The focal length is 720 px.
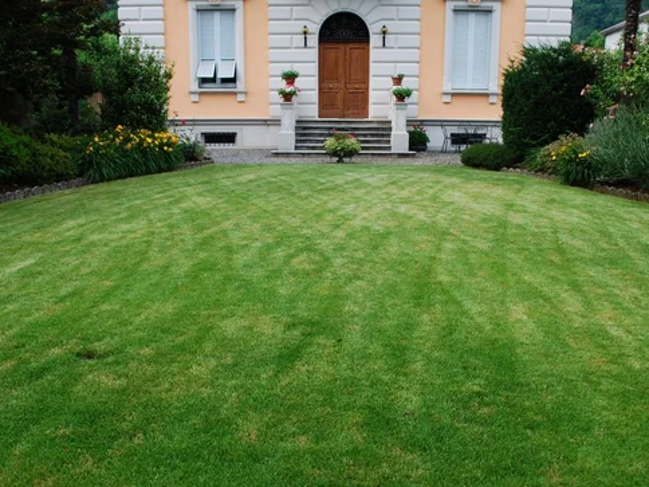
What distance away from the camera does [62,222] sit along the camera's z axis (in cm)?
827

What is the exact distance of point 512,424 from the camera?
11.4ft

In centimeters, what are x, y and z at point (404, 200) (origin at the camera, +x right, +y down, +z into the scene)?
(107, -57, 955)

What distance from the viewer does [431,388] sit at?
3815mm

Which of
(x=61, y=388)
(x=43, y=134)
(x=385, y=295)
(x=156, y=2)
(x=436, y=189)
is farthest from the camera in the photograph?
(x=156, y=2)

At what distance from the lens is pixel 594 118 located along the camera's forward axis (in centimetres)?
1430

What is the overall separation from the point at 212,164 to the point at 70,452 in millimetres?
12885

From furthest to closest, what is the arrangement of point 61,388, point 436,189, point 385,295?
1. point 436,189
2. point 385,295
3. point 61,388

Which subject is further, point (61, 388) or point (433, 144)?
point (433, 144)

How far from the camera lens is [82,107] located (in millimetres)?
18296

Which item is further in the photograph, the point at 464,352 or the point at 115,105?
the point at 115,105

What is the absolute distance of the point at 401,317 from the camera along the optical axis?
4884 mm

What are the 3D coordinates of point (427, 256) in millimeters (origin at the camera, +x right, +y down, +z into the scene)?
(927, 121, 6460)

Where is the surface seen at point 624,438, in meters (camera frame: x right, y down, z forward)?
(1.41, 0.92, 3.35)

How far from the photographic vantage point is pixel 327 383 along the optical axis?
12.7 feet

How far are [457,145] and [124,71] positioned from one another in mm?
9776

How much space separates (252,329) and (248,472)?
5.42ft

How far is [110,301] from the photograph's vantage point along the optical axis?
5245 mm

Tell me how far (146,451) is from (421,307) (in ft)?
7.96

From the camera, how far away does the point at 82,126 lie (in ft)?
53.0

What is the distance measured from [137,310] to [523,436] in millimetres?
2834

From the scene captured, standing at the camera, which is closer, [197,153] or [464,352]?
[464,352]

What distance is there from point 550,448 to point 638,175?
8.63 metres
